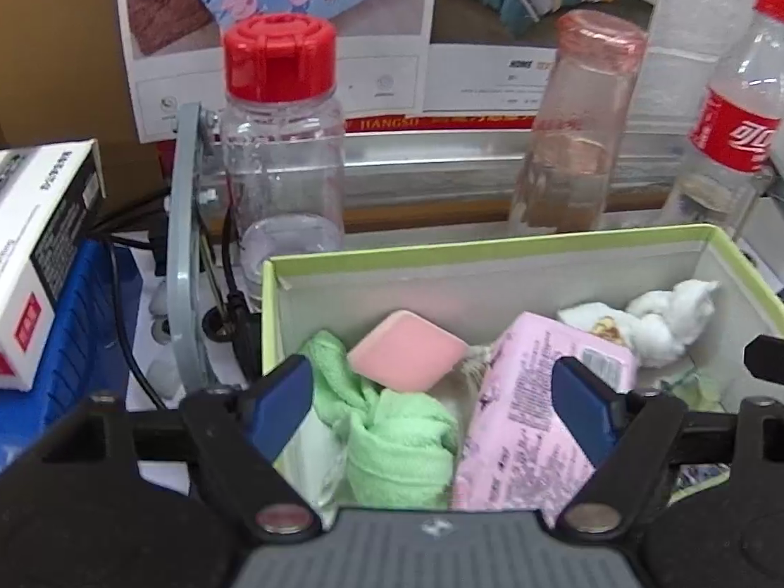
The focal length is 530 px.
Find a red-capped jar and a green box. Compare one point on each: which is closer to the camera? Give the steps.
Red-capped jar: pixel (284, 143), depth ≈ 24.7 cm
Green box: pixel (496, 245), depth ≈ 28.0 cm
Depths: 24.7 < 28.0
Answer: red-capped jar
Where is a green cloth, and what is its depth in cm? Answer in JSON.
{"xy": [394, 436], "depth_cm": 22.3}
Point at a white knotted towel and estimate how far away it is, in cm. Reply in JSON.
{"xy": [658, 319], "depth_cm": 30.1}
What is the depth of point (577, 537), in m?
0.056
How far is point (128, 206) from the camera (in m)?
0.378
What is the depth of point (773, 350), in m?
0.179
